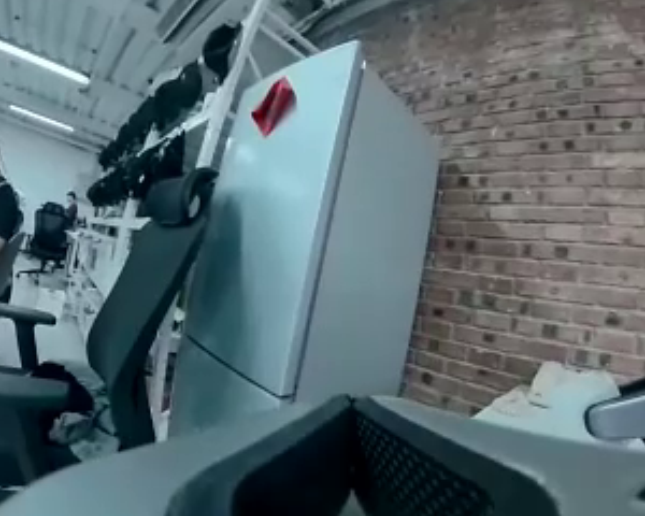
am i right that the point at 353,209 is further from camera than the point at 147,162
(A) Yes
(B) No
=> B
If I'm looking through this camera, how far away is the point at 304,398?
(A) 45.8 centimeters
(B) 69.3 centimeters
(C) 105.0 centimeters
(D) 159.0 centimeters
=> B
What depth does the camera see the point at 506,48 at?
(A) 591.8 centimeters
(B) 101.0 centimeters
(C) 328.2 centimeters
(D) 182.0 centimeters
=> B
